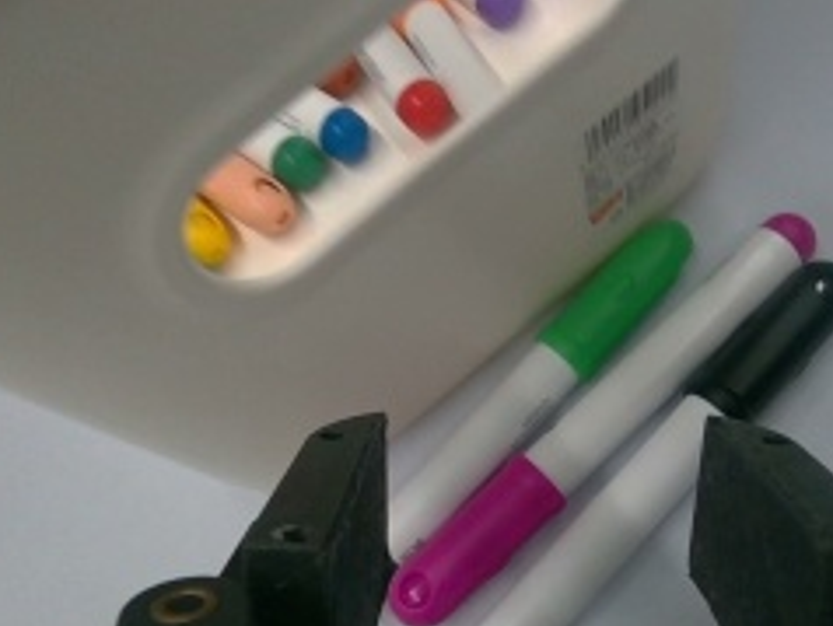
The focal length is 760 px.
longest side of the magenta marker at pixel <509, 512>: 0.14 metres
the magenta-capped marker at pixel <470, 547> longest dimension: 0.05 metres
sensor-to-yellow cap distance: 0.22 metres
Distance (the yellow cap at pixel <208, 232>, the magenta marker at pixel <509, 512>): 0.12 metres
